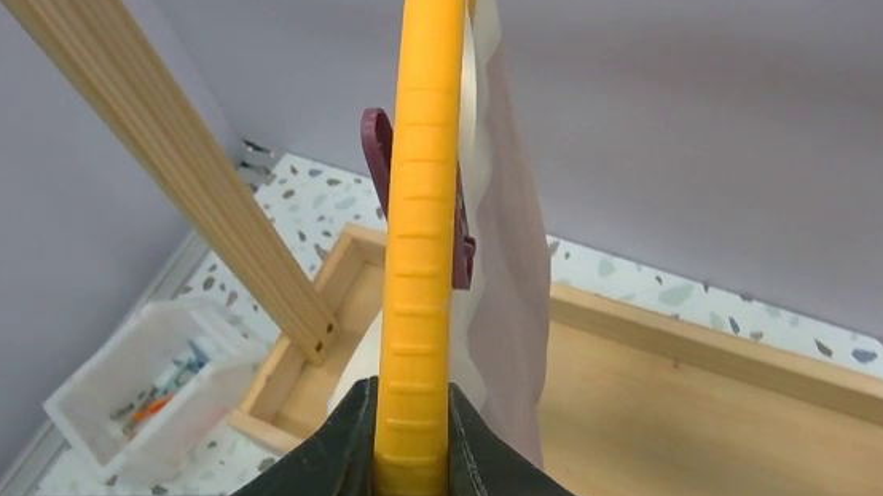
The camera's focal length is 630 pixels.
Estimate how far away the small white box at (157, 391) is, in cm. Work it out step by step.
True size ≈ 18.2 cm
Endpoints: (88, 461), (227, 322)
Size in the image = √((227 − 88)² + (461 − 322)²) = 197 px
Distance = focal length × true size / size in the image = 630 × 18.2 / 197 = 58.2 cm
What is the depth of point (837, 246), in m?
0.48
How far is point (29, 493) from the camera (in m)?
0.66
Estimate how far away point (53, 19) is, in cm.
29.4
